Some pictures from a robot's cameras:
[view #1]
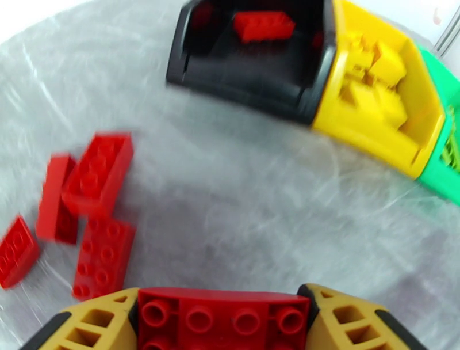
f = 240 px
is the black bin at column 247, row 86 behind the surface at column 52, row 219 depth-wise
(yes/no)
Yes.
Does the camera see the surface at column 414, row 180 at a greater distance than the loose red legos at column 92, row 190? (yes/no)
Yes.
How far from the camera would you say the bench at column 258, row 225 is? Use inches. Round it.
7 inches.
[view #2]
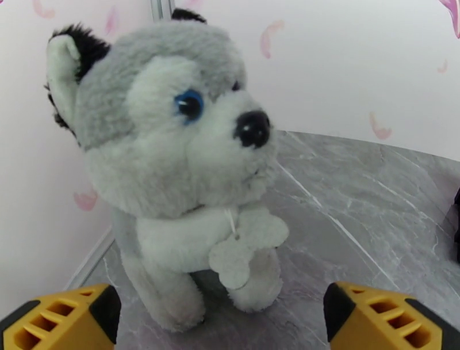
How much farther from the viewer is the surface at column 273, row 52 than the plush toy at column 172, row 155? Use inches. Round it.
11 inches.
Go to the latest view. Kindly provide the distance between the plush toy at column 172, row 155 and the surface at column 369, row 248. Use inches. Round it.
9 inches.
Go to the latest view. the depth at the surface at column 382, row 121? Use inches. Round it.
15 inches.
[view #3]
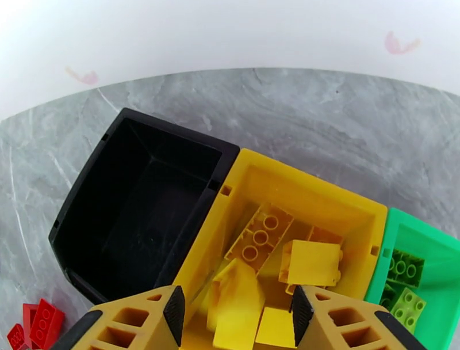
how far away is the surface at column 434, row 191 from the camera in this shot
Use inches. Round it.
9 inches.
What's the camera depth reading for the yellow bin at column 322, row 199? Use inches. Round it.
7 inches.
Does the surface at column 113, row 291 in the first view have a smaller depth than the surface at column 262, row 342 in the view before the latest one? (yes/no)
Yes.
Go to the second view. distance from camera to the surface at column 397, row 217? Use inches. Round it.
10 inches.
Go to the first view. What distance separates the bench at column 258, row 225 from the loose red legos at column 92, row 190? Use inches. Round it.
5 inches.
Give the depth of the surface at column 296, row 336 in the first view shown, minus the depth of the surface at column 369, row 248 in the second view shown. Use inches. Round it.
-6 inches.
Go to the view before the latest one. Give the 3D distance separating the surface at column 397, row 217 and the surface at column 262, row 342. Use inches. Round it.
9 inches.
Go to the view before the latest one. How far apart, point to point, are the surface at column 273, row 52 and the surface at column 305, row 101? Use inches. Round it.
4 inches.
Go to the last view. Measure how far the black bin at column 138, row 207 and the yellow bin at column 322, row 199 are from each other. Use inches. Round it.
7 inches.
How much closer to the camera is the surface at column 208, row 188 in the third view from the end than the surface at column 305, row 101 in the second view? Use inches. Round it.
9 inches.
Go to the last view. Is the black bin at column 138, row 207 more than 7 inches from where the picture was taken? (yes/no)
Yes.
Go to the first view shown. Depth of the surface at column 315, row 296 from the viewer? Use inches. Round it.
3 inches.
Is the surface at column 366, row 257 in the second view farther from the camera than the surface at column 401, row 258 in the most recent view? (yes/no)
Yes.
